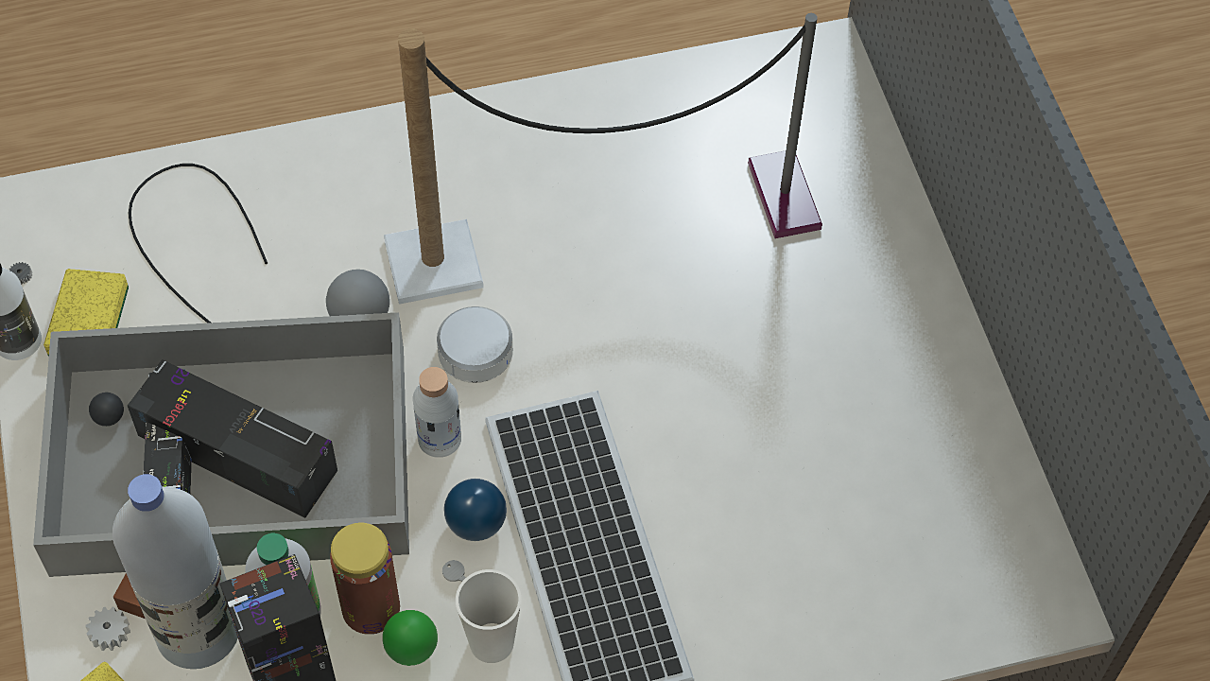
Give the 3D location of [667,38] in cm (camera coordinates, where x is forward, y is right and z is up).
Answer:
(341.9, 10.7, 51.4)

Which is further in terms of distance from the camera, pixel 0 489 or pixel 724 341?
pixel 0 489

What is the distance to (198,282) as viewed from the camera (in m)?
2.328

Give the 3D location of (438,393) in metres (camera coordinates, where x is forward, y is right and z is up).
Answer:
(2.114, -0.175, -0.056)

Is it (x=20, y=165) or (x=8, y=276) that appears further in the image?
(x=20, y=165)

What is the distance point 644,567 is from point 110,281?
27.62 inches

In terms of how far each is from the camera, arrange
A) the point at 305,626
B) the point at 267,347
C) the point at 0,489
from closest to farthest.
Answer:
the point at 305,626, the point at 267,347, the point at 0,489

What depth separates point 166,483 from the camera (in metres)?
2.120

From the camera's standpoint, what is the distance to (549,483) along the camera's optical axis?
7.146 feet

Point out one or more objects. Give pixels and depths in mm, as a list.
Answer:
- jar (364, 577): 1981 mm
- cup (489, 608): 2076 mm

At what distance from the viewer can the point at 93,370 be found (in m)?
2.257

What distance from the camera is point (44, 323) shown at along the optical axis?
2.295 m

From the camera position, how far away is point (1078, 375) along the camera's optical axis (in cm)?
205.5

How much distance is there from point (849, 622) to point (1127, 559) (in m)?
0.293

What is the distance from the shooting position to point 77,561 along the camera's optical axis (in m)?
2.100

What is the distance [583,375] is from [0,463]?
111.7cm

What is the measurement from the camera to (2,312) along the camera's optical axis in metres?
2.187

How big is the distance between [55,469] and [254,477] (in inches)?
8.42
